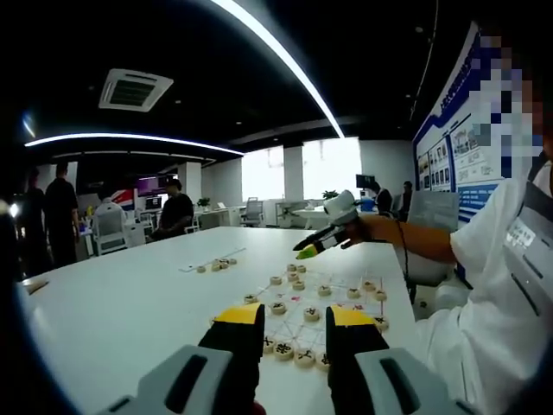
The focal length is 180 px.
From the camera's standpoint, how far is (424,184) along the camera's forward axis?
119.39 inches

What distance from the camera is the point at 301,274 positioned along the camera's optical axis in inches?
18.47

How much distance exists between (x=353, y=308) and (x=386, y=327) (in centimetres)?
8.1

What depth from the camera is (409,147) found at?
12.099 feet

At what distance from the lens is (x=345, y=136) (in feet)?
14.36

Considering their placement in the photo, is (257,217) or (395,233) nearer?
(395,233)

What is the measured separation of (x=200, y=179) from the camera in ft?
19.93

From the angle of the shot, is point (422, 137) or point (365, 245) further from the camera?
point (422, 137)

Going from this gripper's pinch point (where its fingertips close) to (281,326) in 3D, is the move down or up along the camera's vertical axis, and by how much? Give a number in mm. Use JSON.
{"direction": "down", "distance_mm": 114}

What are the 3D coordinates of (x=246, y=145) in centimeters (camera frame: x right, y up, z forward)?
(-137.1, 249.2, 540.5)

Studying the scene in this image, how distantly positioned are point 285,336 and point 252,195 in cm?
578.7

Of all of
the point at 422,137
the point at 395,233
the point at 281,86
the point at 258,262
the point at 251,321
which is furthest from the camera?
the point at 422,137

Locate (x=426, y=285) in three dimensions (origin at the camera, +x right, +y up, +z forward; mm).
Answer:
(766, -348, 772)

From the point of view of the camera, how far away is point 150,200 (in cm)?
256.7

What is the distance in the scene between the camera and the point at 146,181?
7.830 ft

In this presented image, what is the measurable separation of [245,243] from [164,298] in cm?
51.3

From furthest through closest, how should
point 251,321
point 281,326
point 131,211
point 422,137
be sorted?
1. point 131,211
2. point 422,137
3. point 281,326
4. point 251,321

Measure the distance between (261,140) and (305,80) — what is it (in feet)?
11.15

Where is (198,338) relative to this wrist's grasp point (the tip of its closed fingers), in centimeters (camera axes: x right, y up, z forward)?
(-13.7, -12.6, 9.1)

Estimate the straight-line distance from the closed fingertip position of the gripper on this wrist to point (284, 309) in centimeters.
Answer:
20.5

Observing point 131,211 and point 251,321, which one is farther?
point 131,211

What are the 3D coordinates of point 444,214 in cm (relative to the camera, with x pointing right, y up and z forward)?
(114.2, 6.4, 99.3)

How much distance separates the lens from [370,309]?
0.922ft

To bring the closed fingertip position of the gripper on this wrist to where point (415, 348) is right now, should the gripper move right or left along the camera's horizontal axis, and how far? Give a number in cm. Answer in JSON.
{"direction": "right", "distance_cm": 17.4}

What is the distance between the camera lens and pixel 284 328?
0.833ft

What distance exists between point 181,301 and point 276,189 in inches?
207.88

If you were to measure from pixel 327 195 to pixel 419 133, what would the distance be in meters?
2.64
